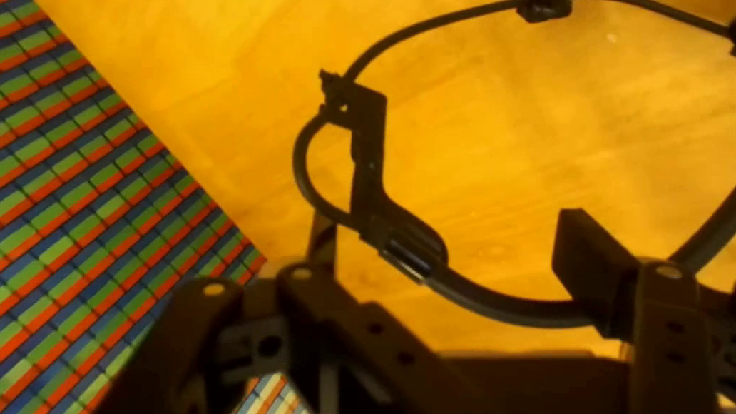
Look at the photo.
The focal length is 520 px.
In this image, the depth of the spot at (247, 93) is roughly 15.5 in.
Depth comparison of the spot at (618, 160) and the spot at (43, 228): the farther is the spot at (43, 228).
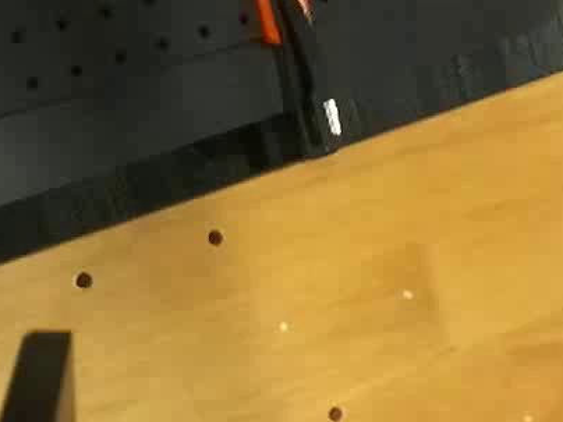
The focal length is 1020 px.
In this image, the depth of the spot at (28, 251) is roughly 23.0 in.
Depth comparison of the spot at (545, 160) and the spot at (186, 319): the farther is the spot at (545, 160).
